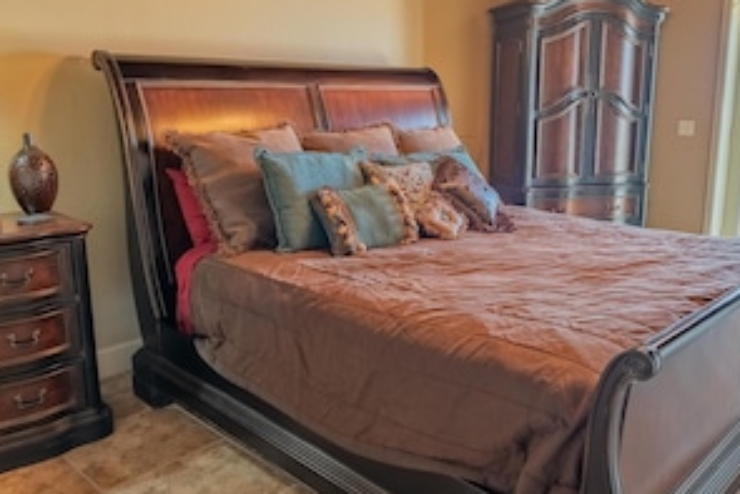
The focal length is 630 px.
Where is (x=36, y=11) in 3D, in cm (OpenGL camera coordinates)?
(-139, 101, -281)

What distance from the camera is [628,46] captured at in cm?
434

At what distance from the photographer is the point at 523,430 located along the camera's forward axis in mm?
1451

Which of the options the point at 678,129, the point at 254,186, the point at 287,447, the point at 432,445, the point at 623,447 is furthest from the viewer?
the point at 678,129

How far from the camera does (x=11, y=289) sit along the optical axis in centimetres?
242

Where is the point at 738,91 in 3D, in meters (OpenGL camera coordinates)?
(2.86, 1.21, -4.50)

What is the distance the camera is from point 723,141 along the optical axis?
4.57m

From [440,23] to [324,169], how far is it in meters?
2.23

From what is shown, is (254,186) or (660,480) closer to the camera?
(660,480)

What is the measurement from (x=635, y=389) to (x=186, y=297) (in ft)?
6.22

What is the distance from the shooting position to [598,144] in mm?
4428

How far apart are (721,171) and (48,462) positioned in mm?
4691

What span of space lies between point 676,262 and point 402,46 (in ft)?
8.50

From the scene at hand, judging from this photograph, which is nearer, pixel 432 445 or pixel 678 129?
pixel 432 445

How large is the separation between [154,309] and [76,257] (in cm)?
50

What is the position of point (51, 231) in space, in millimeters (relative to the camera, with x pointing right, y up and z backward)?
(-1116, 66, -2415)

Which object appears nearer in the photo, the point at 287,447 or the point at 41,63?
the point at 287,447

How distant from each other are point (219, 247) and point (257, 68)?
112 cm

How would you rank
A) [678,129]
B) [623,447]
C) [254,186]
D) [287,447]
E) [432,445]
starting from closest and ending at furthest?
[623,447], [432,445], [287,447], [254,186], [678,129]

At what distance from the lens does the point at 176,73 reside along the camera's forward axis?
9.87 ft

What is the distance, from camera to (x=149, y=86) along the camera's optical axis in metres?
2.91

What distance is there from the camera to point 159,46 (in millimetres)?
3181

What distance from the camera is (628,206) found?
471cm
